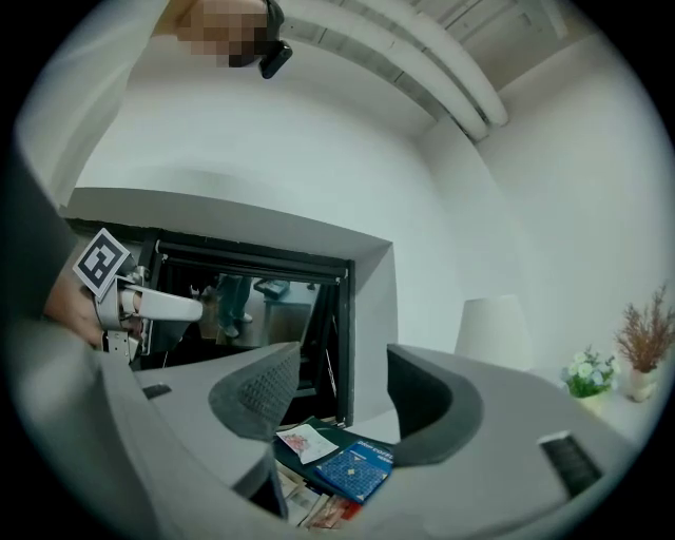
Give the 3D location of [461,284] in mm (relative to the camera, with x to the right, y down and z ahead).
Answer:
(723, 106, 817)

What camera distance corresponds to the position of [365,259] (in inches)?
29.30

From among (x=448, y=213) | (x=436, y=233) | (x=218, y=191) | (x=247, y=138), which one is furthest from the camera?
(x=448, y=213)

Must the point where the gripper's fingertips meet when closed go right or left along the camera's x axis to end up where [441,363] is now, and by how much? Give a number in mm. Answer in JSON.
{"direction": "right", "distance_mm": 58}

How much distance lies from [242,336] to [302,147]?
188.8 cm

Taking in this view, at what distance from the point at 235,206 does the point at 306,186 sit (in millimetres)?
224

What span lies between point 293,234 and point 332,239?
0.476 ft

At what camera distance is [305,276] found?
696 millimetres

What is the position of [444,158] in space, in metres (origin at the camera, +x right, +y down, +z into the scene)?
(0.791, -0.824, 0.947)

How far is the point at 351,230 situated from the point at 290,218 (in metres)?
0.198

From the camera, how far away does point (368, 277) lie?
2.307 feet

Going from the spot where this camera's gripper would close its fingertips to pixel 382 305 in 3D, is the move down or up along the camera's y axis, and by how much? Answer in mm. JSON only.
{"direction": "down", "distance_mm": 98}

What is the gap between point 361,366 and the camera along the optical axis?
2.106 feet

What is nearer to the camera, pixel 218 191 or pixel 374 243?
pixel 218 191

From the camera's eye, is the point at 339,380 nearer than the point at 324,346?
Yes

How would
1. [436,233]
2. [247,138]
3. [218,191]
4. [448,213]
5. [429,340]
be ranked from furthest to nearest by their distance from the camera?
[448,213] > [436,233] > [429,340] > [247,138] > [218,191]

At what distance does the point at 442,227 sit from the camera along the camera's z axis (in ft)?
2.812

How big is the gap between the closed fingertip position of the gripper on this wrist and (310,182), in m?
0.510

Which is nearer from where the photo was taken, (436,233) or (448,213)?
(436,233)

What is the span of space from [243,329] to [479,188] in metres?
2.490

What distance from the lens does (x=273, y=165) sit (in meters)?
0.437

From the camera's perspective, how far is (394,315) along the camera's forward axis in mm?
534

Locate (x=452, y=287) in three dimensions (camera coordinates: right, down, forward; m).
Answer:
(0.608, 0.113, 0.754)

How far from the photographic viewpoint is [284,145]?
475 millimetres

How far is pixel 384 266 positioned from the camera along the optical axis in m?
0.624

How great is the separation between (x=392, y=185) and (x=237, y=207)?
0.675 metres

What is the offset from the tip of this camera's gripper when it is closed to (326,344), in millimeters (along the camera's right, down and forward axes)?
(-74, 385, 732)
